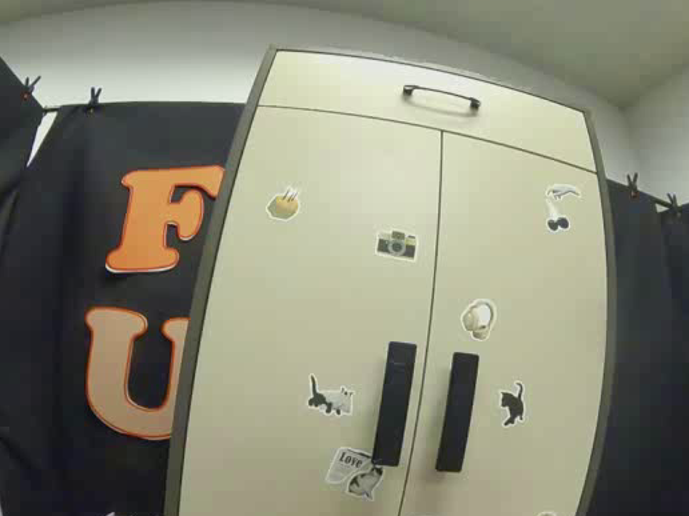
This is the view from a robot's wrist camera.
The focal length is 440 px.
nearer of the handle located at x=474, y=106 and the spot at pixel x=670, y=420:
the handle located at x=474, y=106
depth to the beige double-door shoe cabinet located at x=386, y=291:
491 mm
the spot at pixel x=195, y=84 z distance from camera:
1179 mm
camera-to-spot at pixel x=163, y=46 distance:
1239 mm
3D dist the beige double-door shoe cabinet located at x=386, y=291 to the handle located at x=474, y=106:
369 mm
